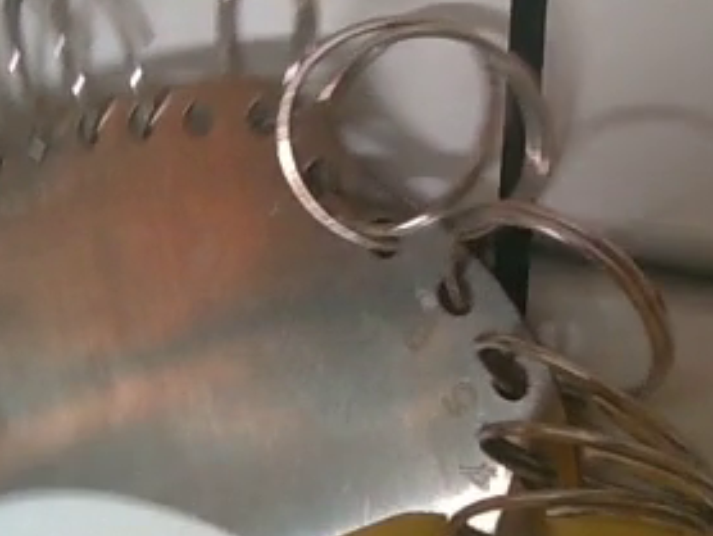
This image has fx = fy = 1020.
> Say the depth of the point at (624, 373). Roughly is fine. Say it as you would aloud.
nine centimetres
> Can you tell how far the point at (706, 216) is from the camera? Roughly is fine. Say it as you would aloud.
nine centimetres
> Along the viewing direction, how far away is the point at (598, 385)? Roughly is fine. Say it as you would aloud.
ten centimetres
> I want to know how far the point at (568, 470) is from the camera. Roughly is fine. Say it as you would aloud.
ten centimetres
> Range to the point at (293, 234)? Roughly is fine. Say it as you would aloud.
eleven centimetres
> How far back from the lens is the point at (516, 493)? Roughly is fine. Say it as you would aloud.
ten centimetres
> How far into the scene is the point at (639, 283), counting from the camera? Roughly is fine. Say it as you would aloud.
nine centimetres
